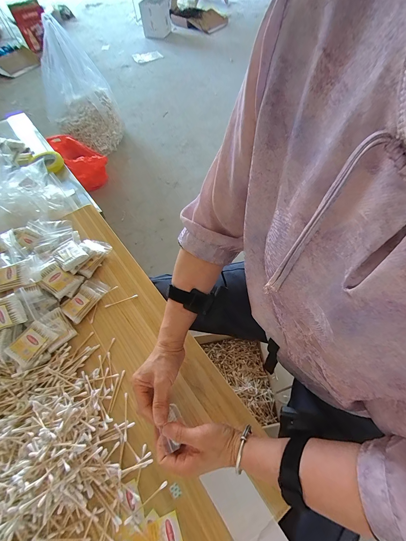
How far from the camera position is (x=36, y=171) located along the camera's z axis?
720 millimetres

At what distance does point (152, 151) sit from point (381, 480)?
1671 mm

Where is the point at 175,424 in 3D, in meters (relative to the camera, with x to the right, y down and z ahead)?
(-0.039, 0.218, 0.346)

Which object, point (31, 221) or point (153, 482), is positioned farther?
point (31, 221)

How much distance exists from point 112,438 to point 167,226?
39.82 inches

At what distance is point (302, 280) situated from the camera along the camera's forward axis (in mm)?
224

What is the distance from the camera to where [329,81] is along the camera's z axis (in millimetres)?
166

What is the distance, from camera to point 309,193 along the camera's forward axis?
0.190 metres

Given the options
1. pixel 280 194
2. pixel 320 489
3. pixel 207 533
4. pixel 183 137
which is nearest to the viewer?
pixel 280 194

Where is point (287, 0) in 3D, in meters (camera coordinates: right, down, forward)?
(0.060, -0.191, 0.173)

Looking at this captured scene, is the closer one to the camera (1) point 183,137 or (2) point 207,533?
(2) point 207,533

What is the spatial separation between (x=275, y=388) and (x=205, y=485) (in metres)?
0.532

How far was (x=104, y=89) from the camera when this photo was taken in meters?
1.409

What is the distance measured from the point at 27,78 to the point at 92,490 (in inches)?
109.08

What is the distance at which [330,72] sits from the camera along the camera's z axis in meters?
0.164

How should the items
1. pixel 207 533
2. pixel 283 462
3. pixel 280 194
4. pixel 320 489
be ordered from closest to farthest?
1. pixel 280 194
2. pixel 320 489
3. pixel 283 462
4. pixel 207 533

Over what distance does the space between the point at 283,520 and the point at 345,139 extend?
0.486 m

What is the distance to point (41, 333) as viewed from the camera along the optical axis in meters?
0.462

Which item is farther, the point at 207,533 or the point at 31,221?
the point at 31,221

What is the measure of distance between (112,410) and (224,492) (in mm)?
216

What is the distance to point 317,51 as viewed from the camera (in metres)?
0.166

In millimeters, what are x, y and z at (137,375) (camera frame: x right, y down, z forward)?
(-101, 162, 378)

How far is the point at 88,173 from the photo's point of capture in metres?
1.288
